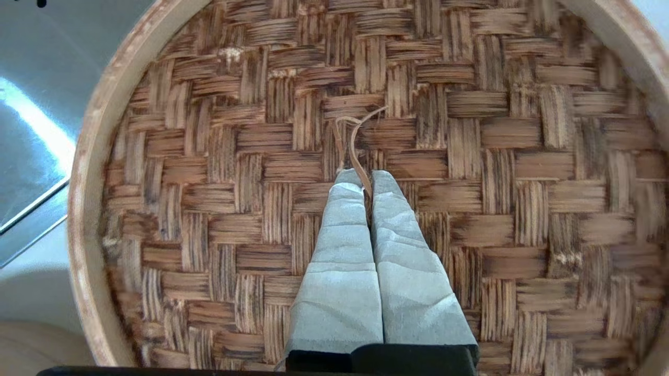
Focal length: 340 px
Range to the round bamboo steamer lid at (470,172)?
0.148 m
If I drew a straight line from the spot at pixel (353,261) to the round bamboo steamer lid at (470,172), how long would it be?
0.081 m
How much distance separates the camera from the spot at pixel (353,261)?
0.094 m
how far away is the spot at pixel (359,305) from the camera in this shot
0.080 m
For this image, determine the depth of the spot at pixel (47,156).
0.257 m
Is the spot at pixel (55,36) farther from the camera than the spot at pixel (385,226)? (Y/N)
Y
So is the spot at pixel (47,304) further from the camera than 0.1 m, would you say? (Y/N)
Y
